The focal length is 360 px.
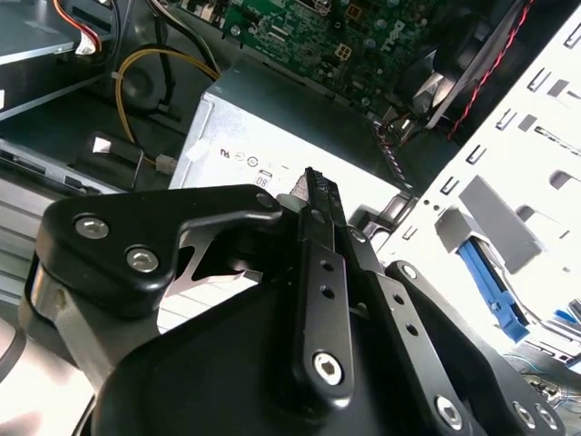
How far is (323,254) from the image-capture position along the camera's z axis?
9.5 cm

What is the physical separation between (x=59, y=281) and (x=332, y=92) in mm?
302

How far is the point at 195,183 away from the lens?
8.83 inches

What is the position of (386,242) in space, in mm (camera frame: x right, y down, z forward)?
(61, 16, 227)

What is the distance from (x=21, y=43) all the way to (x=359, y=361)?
27.0cm

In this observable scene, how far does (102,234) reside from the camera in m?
0.072

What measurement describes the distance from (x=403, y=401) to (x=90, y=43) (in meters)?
0.305

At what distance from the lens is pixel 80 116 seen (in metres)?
0.300

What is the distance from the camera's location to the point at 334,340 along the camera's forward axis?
69mm

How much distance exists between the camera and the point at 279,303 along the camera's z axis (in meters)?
0.084

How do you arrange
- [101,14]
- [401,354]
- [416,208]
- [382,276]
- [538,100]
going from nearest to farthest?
[401,354] < [382,276] < [538,100] < [416,208] < [101,14]

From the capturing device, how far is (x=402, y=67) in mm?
312

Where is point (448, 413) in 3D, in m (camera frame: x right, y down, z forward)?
(0.028, 0.034, 0.062)

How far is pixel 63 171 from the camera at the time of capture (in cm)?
21.3

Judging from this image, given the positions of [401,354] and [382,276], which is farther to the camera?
[382,276]

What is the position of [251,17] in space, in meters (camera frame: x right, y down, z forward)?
(-0.031, -0.165, 0.297)

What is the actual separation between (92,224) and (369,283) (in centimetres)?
6.7

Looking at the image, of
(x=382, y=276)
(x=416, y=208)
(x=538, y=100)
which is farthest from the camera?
(x=416, y=208)

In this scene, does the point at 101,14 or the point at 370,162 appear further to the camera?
the point at 101,14

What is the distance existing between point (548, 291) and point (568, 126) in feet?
0.530

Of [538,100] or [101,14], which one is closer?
[538,100]

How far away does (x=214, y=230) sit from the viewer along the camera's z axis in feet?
0.316

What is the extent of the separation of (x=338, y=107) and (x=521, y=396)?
0.924 ft
